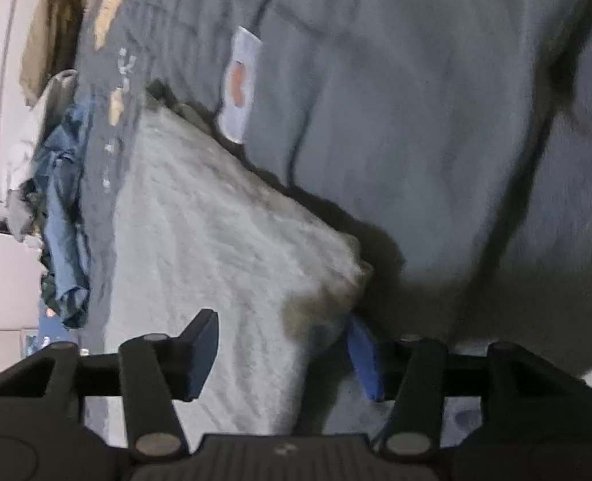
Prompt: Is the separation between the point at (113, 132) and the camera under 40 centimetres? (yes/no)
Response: No

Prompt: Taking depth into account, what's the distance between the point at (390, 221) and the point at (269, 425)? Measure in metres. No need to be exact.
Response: roughly 0.11 metres

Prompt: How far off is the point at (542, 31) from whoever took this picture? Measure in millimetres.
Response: Approximately 94 millimetres.

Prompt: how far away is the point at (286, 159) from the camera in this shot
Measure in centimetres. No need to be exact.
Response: It's 19 centimetres away.

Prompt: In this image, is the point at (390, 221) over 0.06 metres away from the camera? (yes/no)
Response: Yes

